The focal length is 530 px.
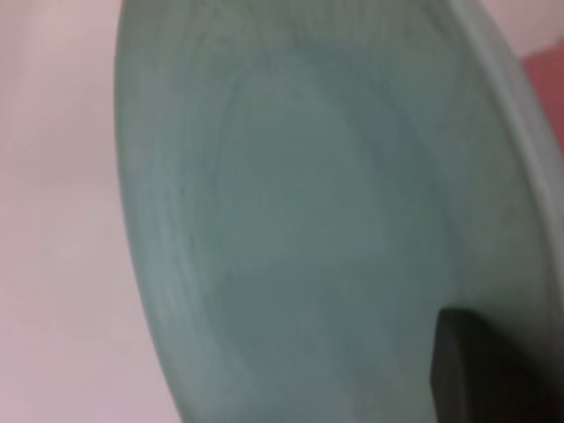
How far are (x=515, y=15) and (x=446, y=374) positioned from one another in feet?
1.046

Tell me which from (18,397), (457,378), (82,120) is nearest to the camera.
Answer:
(457,378)

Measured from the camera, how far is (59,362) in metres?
0.293

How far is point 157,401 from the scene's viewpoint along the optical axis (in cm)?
29.8

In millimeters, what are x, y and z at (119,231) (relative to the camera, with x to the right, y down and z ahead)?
(-90, 9, 307)

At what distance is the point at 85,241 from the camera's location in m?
0.304

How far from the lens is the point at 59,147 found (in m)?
0.310

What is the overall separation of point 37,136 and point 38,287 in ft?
0.283

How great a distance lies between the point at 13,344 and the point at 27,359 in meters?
0.011

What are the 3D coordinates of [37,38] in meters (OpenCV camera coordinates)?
(-0.141, -0.105, 0.319)

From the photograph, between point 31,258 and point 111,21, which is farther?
point 111,21

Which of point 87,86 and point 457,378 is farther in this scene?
point 87,86

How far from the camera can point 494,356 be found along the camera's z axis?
0.335 feet

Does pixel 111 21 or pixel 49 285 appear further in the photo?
pixel 111 21

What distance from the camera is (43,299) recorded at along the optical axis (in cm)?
29.6

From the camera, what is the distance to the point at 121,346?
29.9 cm

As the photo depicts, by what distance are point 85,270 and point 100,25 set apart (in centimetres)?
14.7

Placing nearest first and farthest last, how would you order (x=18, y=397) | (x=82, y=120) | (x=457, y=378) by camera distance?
(x=457, y=378) < (x=18, y=397) < (x=82, y=120)

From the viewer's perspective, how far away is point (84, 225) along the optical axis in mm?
305

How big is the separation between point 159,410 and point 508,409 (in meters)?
0.247

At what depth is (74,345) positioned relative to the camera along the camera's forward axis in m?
0.295

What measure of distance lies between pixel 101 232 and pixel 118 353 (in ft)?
0.225

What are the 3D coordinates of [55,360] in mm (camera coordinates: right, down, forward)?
(-120, 79, 293)
